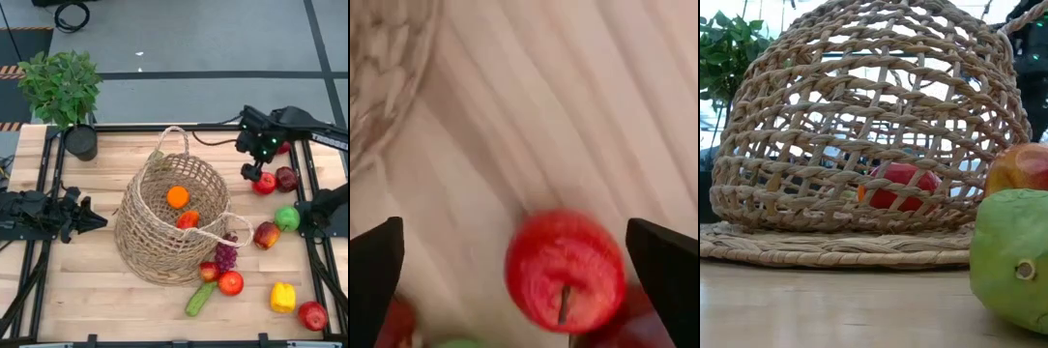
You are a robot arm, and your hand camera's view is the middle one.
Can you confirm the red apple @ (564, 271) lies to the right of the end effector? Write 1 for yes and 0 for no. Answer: 1
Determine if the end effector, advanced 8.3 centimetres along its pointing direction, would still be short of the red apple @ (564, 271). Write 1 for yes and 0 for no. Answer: 0
